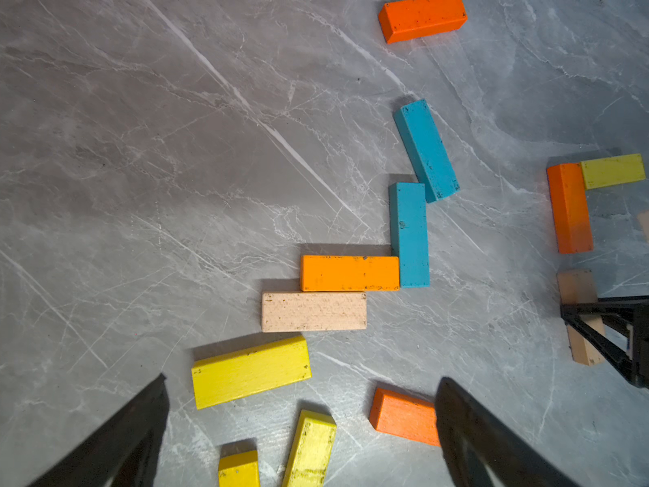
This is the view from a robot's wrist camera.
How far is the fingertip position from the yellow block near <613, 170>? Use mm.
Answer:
414 millimeters
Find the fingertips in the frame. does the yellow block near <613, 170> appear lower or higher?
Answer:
higher
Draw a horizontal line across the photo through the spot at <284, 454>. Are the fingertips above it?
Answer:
yes
